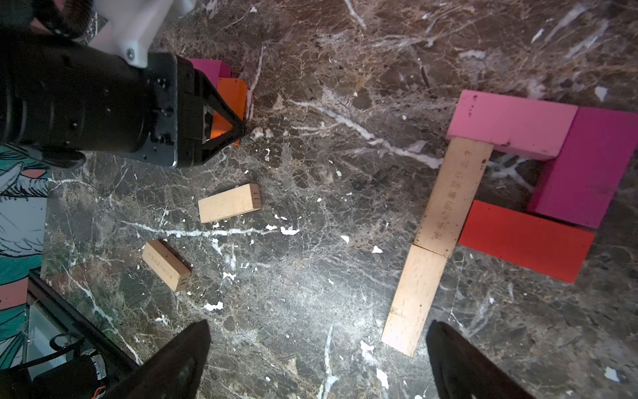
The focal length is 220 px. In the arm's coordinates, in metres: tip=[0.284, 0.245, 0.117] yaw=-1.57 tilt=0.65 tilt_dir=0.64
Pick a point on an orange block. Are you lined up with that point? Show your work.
Orange block: pixel (548, 247)
Spot straight below the gripper: (367, 273)
Gap right in the picture ≈ 0.110 m
Gap up in the picture ≈ 0.030 m
Picture right, in the arm's axes = (cos(yaw), sin(yaw)) = (cos(-1.57), sin(-1.57)) = (0.001, -1.000)
Picture up, in the arm's axes = (-sin(yaw), cos(yaw)) = (1.000, 0.001)
Move = gap right × picture right + gap up × picture up = 0.110 × (0.001, -1.000) + 0.030 × (1.000, 0.001) = (0.030, -0.110) m
Goal = tip + move = (0.284, 0.245) + (0.030, -0.110) = (0.314, 0.135) m
Distance to move = √(0.030² + (-0.110)²) = 0.114 m
Lined up (within 0.02 m)? 0.114 ≥ 0.02, so no
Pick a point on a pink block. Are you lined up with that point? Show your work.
Pink block: pixel (523, 125)
Spot straight below the gripper: (367, 273)
Gap right in the picture ≈ 0.100 m
Gap up in the picture ≈ 0.099 m
Picture right, in the arm's axes = (cos(yaw), sin(yaw)) = (cos(-1.57), sin(-1.57)) = (0.001, -1.000)
Picture up, in the arm's axes = (-sin(yaw), cos(yaw)) = (1.000, 0.001)
Move = gap right × picture right + gap up × picture up = 0.100 × (0.001, -1.000) + 0.099 × (1.000, 0.001) = (0.099, -0.100) m
Goal = tip + move = (0.284, 0.245) + (0.099, -0.100) = (0.383, 0.145) m
Distance to move = √(0.099² + (-0.100)²) = 0.141 m
Lined up (within 0.02 m)? 0.141 ≥ 0.02, so no
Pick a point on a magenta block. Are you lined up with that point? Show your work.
Magenta block: pixel (216, 68)
Spot straight below the gripper: (367, 273)
Gap right in the picture ≈ -0.155 m
Gap up in the picture ≈ 0.191 m
Picture right, in the arm's axes = (cos(yaw), sin(yaw)) = (cos(-1.57), sin(-1.57)) = (0.001, -1.000)
Picture up, in the arm's axes = (-sin(yaw), cos(yaw)) = (1.000, 0.001)
Move = gap right × picture right + gap up × picture up = -0.155 × (0.001, -1.000) + 0.191 × (1.000, 0.001) = (0.191, 0.155) m
Goal = tip + move = (0.284, 0.245) + (0.191, 0.155) = (0.475, 0.400) m
Distance to move = √(0.191² + 0.155²) = 0.246 m
Lined up (within 0.02 m)? 0.246 ≥ 0.02, so no
